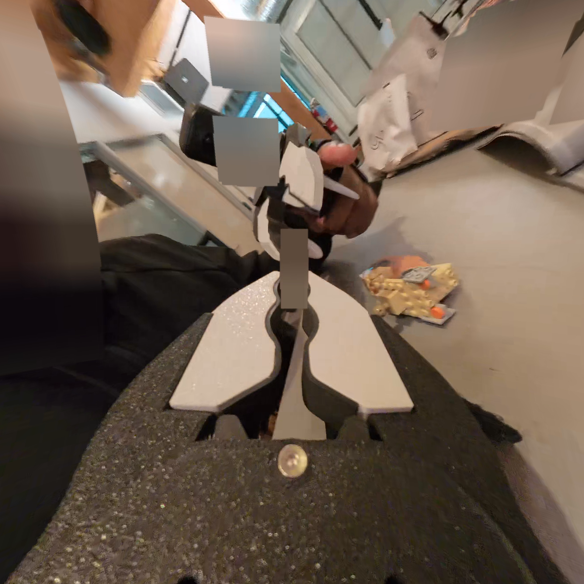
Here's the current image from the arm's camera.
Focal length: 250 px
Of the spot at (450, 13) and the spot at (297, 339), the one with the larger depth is the spot at (450, 13).
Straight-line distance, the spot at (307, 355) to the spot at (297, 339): 10 inches.
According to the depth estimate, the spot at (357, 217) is 10 inches from the camera.
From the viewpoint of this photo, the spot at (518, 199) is 7 inches away.
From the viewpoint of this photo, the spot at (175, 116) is 134 inches away.
